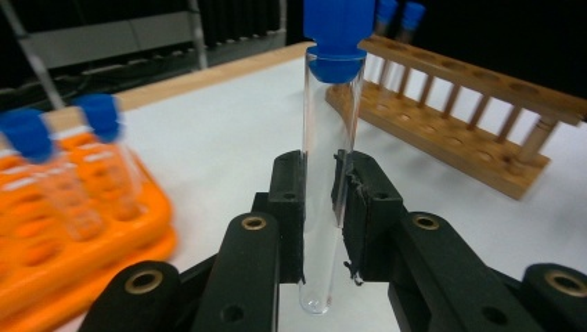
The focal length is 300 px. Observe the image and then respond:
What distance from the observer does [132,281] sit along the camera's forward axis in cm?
5.8

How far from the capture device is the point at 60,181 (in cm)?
13.7

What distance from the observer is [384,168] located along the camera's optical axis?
29.3 cm

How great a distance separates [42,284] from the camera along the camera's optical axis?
0.15m

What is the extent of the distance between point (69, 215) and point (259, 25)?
2.56 m

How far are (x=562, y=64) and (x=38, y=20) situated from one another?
1.94 m

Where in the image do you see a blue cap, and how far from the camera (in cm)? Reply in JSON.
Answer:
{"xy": [337, 67], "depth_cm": 6.2}

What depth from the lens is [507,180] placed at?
265 mm

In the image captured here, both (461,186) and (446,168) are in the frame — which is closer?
(461,186)

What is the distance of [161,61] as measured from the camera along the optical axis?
6.581 ft

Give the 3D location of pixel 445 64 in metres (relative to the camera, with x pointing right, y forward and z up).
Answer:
(0.143, 0.280, 0.096)

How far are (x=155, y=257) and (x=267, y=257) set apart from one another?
6.11 inches

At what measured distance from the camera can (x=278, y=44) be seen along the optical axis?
2.37 meters

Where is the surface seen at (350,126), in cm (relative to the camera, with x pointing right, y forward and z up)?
(1.4, 7.2, 1.0)

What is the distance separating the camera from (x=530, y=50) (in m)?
0.76

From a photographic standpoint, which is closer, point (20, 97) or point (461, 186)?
point (461, 186)

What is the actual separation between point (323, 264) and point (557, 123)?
249 mm

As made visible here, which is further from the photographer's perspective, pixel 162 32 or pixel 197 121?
pixel 162 32
